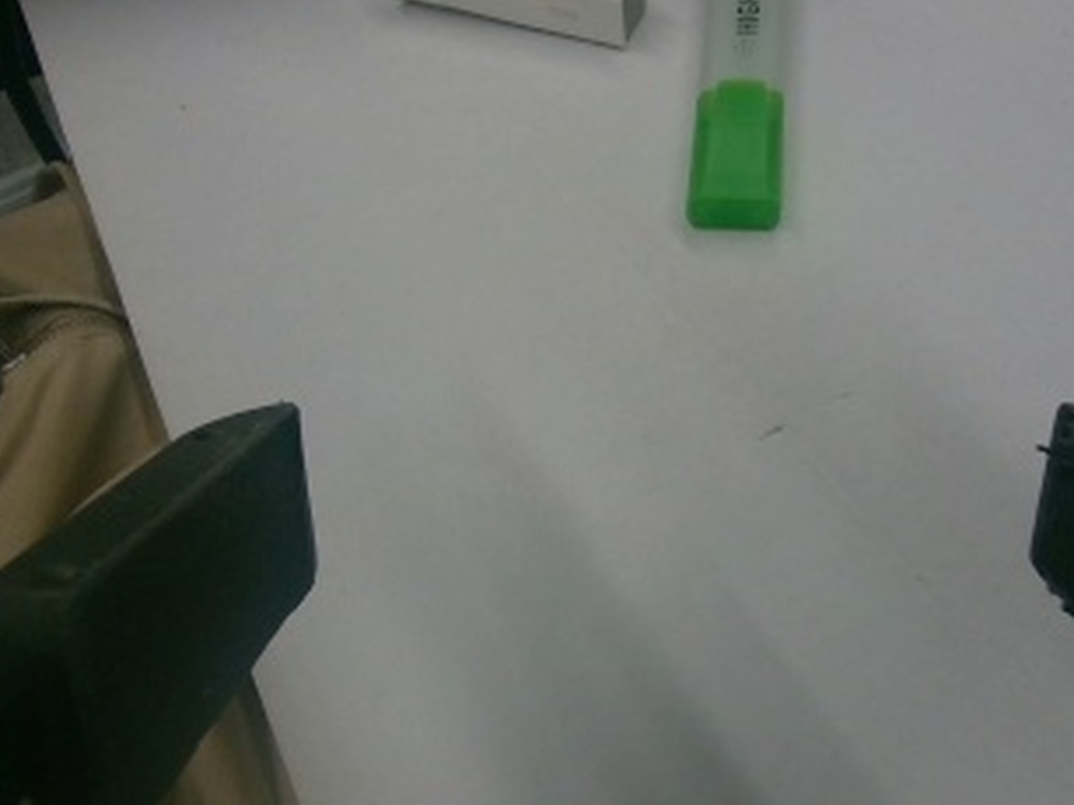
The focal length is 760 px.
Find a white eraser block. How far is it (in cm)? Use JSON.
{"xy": [582, 1], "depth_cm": 23.1}
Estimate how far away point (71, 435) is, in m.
0.221
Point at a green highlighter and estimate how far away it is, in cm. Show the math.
Position in the image: (743, 99)
Edges: (702, 96), (783, 98)
Span in pixels = sqrt((783 - 702)^2 + (98 - 96)^2) = 81 px
True span ≈ 2.2 cm
Distance from the camera = focal length * true span / span in pixels = 760 * 2.2 / 81 = 20.6 cm
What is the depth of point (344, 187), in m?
0.223
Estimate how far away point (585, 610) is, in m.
0.153
